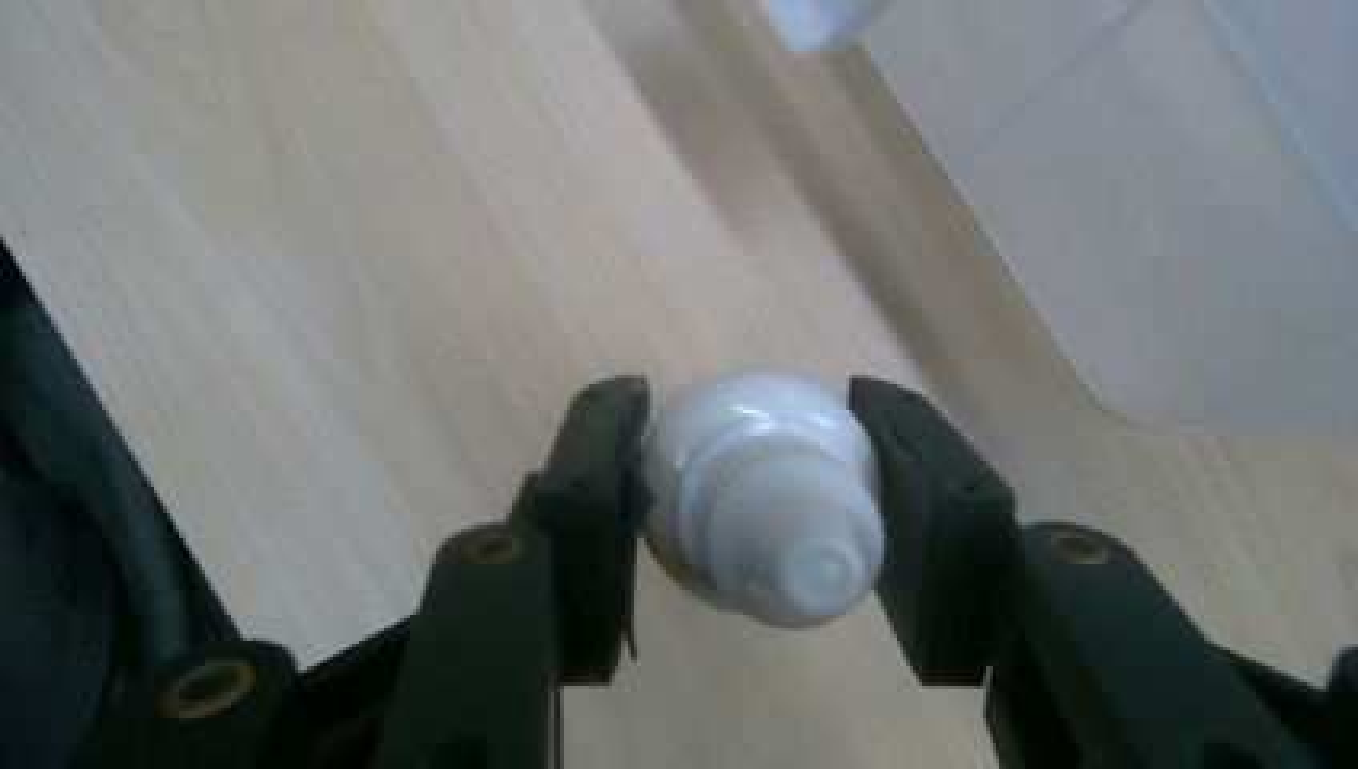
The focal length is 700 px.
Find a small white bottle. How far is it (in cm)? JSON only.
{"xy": [757, 456], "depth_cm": 7.5}
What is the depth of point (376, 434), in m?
0.176
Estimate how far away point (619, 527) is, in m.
0.077
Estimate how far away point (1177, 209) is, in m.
0.123
